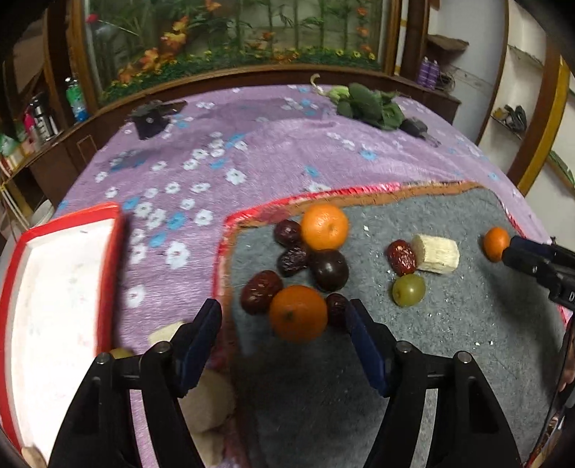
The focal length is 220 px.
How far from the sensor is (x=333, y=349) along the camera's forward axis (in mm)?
123

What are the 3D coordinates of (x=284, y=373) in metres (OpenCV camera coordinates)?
(-0.001, 0.081, 0.113)

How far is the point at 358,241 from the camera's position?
0.175 m

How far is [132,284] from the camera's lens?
151 millimetres

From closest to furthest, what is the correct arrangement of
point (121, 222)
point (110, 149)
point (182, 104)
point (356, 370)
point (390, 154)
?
1. point (356, 370)
2. point (121, 222)
3. point (390, 154)
4. point (110, 149)
5. point (182, 104)

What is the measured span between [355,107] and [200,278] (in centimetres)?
37.5

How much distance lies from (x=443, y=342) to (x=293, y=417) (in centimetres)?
11.5

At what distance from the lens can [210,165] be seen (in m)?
0.257

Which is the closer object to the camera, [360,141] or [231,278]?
[231,278]

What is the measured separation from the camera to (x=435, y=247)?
0.473 ft

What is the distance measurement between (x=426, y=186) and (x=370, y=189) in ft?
0.265

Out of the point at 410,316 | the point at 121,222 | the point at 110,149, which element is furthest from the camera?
the point at 110,149

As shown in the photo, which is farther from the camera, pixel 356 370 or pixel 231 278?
pixel 231 278

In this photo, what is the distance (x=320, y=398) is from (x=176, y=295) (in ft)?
0.402

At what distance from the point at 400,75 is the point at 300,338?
1.761 m

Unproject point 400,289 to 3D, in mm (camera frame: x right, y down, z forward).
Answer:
(77, 37, 135)

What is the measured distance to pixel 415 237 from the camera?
16.0 centimetres

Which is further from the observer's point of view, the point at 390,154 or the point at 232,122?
the point at 232,122

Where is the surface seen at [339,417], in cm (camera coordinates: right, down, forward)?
(3.0, 10.4, 9.3)

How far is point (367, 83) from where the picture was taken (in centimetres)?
107.6

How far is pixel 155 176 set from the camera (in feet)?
0.817

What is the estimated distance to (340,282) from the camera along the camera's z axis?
13.9cm

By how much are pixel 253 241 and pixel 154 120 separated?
0.345 m
